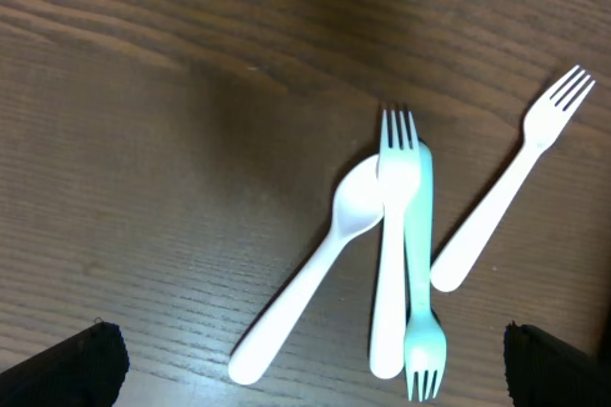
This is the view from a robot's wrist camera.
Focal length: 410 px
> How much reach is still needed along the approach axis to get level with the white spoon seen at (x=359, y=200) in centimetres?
14.3 centimetres
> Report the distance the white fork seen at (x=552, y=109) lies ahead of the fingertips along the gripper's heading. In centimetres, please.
18.4 centimetres
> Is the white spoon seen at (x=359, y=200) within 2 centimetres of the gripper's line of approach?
No
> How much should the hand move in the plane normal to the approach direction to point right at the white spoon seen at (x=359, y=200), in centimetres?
Right: 2.9 centimetres; down: 3.1 centimetres
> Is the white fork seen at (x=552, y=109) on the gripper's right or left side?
Right
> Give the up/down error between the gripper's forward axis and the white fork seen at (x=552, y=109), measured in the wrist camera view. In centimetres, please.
Up: 1.4 centimetres
